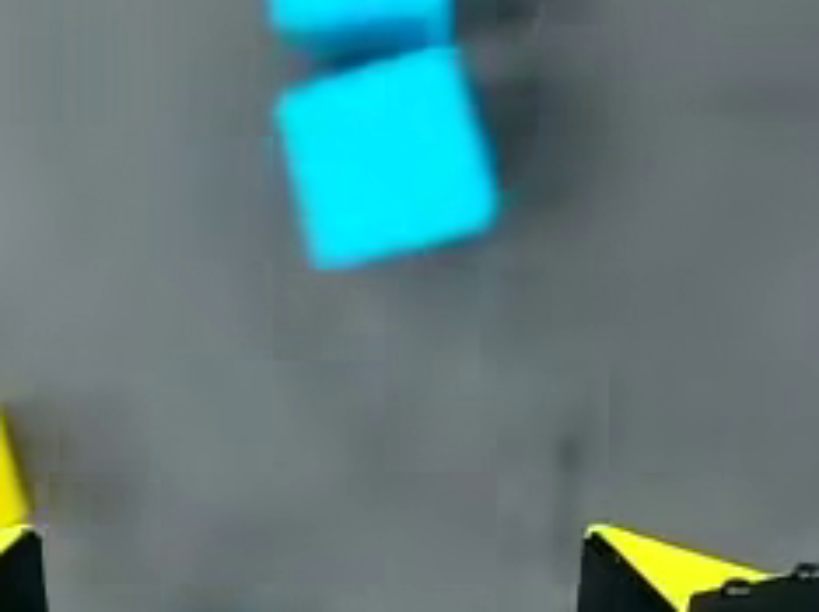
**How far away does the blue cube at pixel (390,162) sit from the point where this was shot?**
Around 0.122 metres.

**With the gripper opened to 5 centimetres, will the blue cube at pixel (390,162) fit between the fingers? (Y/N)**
Y.

